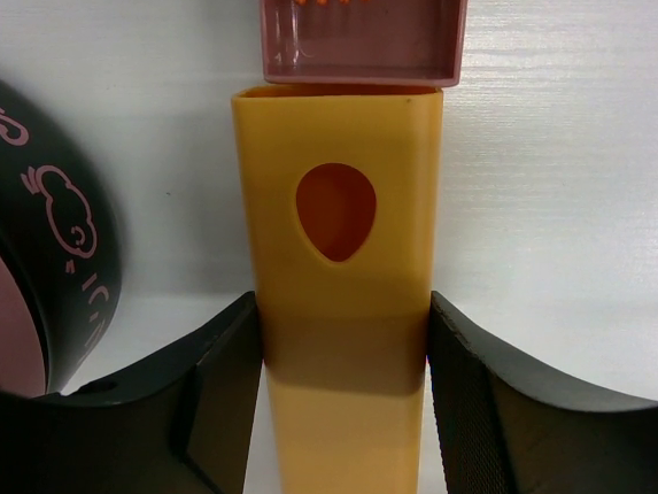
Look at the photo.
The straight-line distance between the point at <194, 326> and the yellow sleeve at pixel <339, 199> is 3.3 inches.
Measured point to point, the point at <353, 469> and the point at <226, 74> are 5.0 inches apart.
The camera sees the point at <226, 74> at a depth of 5.0 inches.
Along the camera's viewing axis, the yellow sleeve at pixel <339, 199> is 4.5 inches out.
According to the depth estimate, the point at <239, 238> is 5.8 inches from the camera.
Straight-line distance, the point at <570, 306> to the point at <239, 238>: 4.5 inches.
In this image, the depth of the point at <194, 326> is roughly 6.5 inches.
